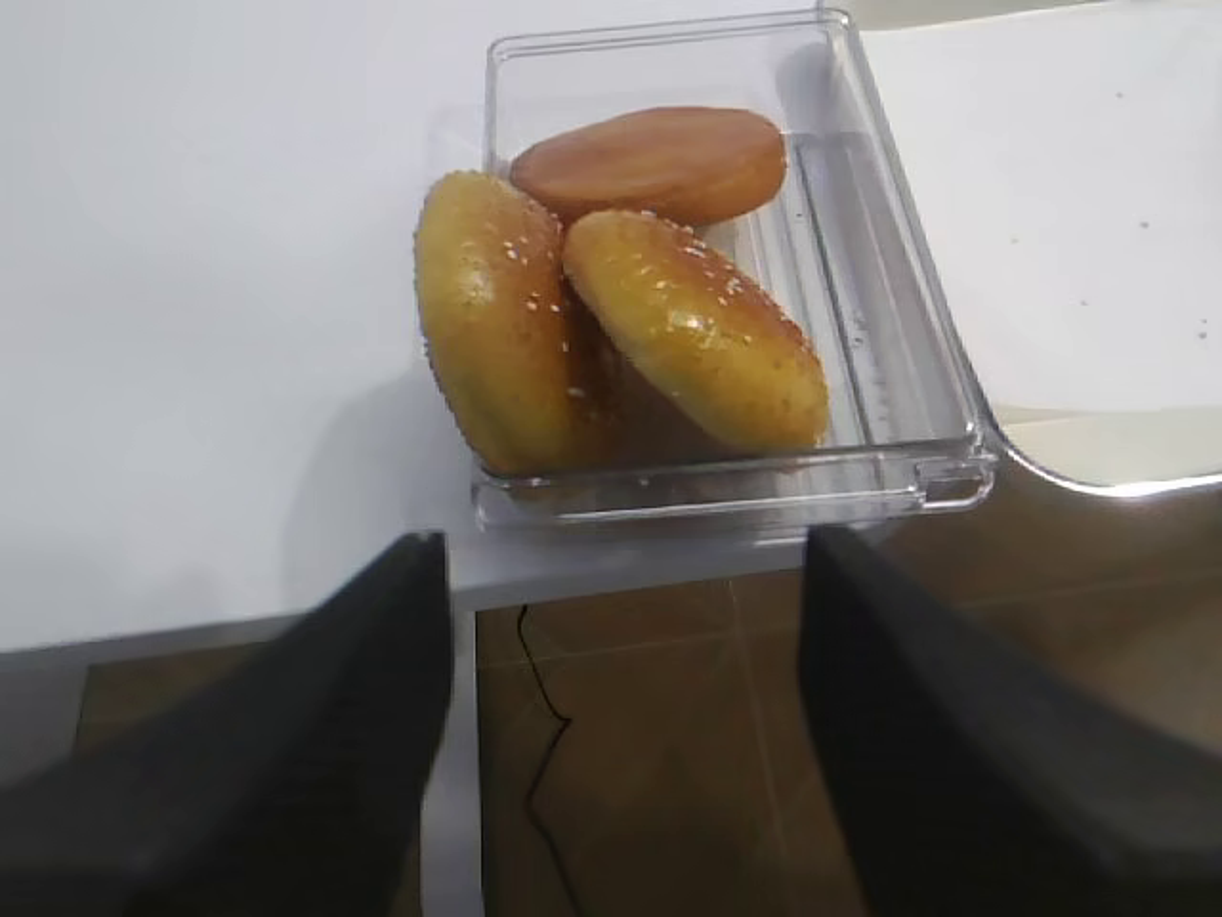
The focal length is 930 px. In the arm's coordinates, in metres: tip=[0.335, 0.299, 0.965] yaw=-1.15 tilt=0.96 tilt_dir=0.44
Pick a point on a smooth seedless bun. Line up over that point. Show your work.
Smooth seedless bun: pixel (648, 161)
Where the gripper would land: (631, 832)
Error right in the image ≈ 0.010 m
Error up in the image ≈ 0.196 m
Image right, in the arm's axes = (cos(yaw), sin(yaw)) = (cos(-1.15), sin(-1.15)) = (0.408, -0.913)
Image up, in the arm's axes = (-sin(yaw), cos(yaw)) = (0.913, 0.408)
Move = error right × image right + error up × image up = 0.010 × (0.408, -0.913) + 0.196 × (0.913, 0.408) = (0.183, 0.071) m
Goal = tip + move = (0.335, 0.299) + (0.183, 0.071) = (0.518, 0.370) m
Distance to move = √(0.183² + 0.071²) = 0.196 m
Already lined up (within 0.02 m)? 0.196 ≥ 0.02, so no
